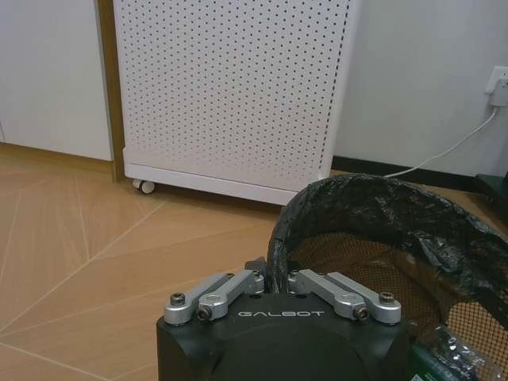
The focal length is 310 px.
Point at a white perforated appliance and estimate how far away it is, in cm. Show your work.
Location: (233, 83)
Edges: (122, 102), (341, 102)
Span in pixels = 341 - 122 = 219 px
Physical span ≈ 53.7 cm
Depth = focal length * physical span / span in pixels = 310 * 53.7 / 219 = 76.0 cm
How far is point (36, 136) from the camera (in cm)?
94.3
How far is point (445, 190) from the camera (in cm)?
114.8
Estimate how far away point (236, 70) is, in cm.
69.2
